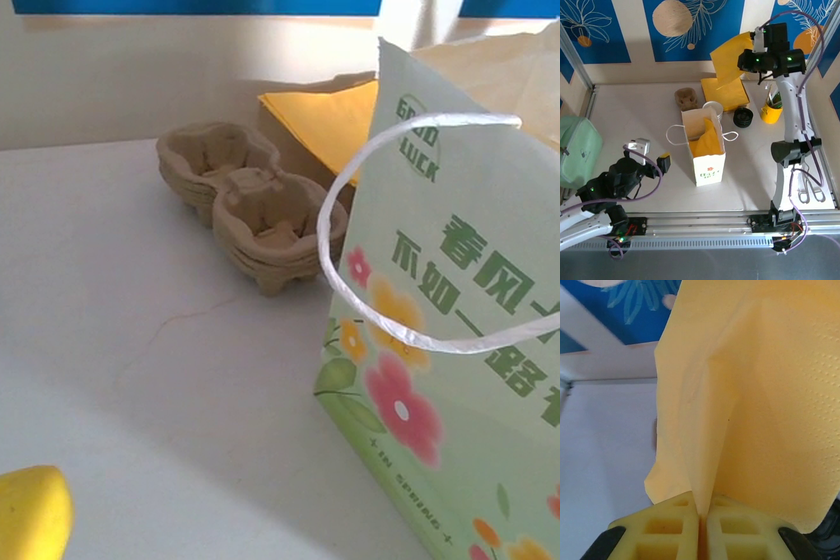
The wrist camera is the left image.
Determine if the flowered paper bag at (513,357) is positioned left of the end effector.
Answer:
Nope
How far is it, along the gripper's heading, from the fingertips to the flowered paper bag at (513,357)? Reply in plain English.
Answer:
Along the gripper's pointing direction, the flowered paper bag at (513,357) lies ahead of the fingertips by 9.4 cm.
